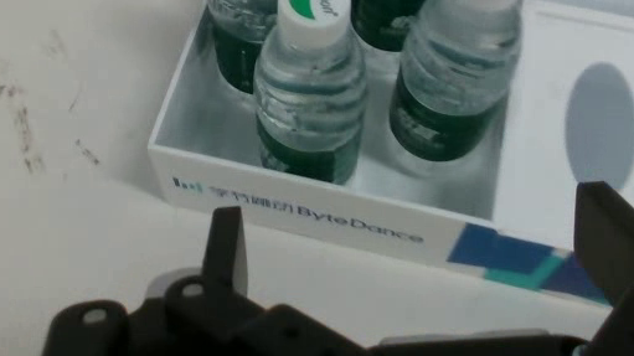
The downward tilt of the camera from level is 65 degrees.
